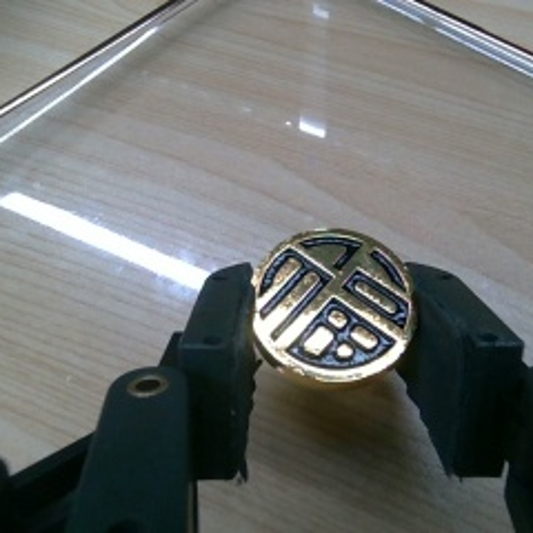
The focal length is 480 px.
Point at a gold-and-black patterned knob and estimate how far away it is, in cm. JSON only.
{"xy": [334, 287], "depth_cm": 9.2}
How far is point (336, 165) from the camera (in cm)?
15.2
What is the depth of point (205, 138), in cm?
15.9
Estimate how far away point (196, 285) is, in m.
0.134
